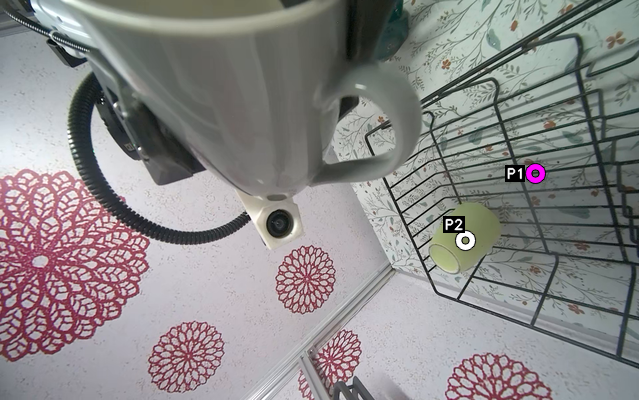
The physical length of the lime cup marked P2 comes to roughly 13 cm.
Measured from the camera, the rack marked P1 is 32 cm away.
